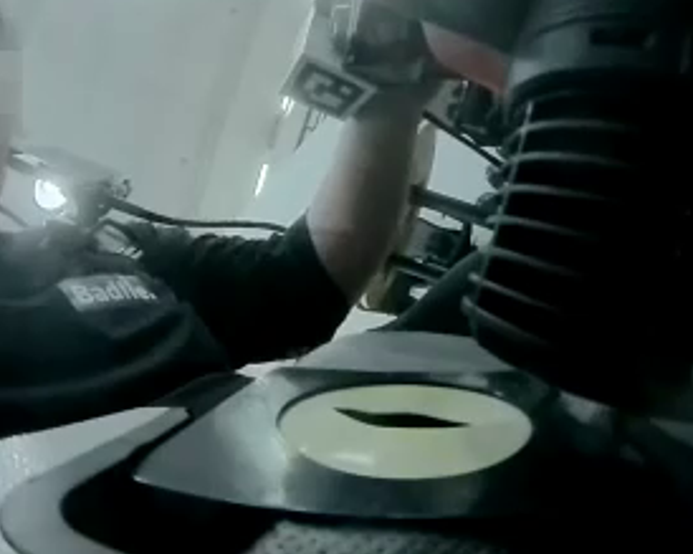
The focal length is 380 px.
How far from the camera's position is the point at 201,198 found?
7.684 meters

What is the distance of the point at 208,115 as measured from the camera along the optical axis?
6718 mm

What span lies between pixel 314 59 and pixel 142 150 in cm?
685.6

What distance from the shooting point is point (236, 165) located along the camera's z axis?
26.619ft

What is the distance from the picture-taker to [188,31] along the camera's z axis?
530.9 centimetres

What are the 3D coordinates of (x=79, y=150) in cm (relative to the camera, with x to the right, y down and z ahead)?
(-391.0, -170.1, 490.9)

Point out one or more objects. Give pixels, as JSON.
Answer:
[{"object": "collar", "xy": [405, 428]}]

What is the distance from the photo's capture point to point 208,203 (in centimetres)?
792.0

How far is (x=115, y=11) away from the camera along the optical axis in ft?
13.696

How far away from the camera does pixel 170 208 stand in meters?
7.066

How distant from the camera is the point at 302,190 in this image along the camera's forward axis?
13.330ft

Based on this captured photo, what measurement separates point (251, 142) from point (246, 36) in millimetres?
2355

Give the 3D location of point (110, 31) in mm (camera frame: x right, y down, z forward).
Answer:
(-3363, -3214, 4303)
